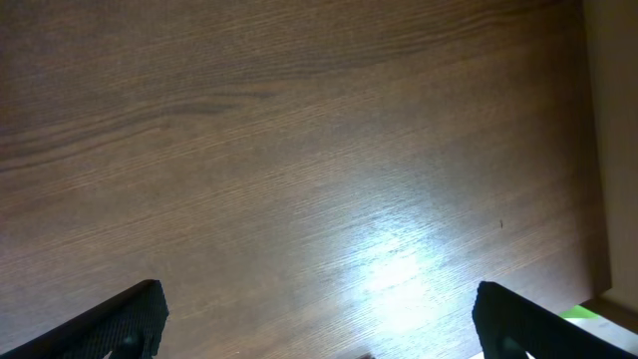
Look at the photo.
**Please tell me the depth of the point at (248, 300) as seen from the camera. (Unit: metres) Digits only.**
0.334

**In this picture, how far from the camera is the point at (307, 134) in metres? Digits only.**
0.322

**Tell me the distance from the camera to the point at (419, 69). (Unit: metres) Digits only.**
0.338

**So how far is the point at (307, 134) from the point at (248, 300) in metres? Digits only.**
0.181

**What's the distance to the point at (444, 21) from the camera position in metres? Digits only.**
0.337

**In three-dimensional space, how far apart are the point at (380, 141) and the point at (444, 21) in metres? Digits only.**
0.142

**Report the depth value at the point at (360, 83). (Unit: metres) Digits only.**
0.326

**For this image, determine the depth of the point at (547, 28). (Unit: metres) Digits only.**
0.366

